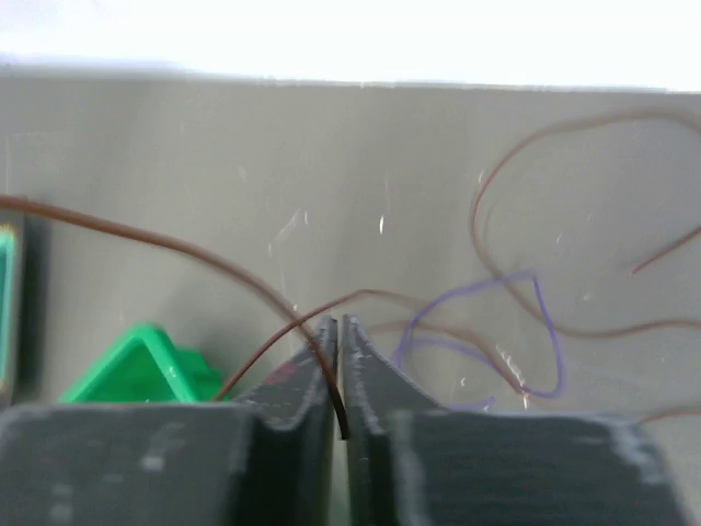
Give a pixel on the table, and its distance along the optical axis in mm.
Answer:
(164, 143), 410 mm

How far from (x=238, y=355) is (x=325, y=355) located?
0.243 metres

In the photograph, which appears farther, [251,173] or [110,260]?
[110,260]

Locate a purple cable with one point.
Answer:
(537,277)

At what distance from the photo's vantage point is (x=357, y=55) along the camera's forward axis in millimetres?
365

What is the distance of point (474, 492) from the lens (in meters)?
0.031

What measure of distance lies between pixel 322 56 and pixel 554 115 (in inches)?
7.95

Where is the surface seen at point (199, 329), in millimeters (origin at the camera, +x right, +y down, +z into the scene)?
(-122, 51, 347)

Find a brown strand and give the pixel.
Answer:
(219, 261)

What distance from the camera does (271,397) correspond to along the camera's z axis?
81 millimetres

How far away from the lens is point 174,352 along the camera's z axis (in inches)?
11.17

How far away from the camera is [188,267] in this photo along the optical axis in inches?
14.36

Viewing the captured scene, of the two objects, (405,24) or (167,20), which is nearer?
(405,24)

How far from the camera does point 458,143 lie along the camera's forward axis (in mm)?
312

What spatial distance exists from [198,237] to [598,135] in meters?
0.314

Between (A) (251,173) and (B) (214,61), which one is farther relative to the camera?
(B) (214,61)

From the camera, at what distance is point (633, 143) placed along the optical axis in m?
0.273

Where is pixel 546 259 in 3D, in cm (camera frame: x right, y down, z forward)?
(12.5, -0.5, 27.4)

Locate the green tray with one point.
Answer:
(142, 367)

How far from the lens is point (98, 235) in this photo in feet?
1.345

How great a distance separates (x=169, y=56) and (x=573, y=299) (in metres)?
0.443
